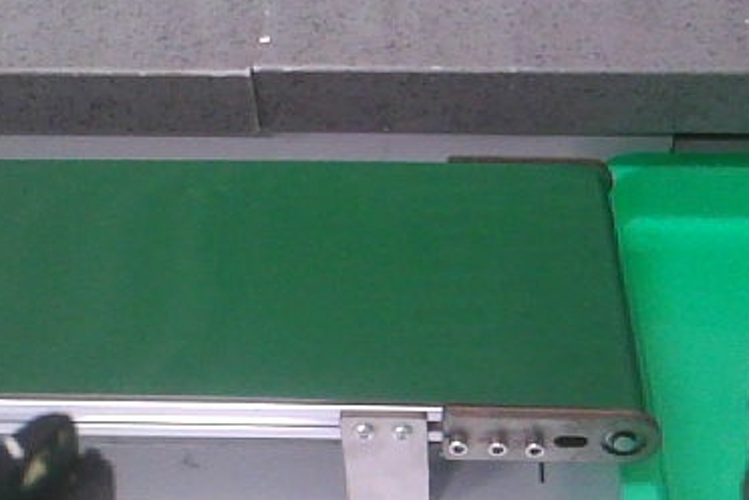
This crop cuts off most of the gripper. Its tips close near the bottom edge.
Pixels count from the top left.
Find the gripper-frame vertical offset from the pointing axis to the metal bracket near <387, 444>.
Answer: 151 mm down
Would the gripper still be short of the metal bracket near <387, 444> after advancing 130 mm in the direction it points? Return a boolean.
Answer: true
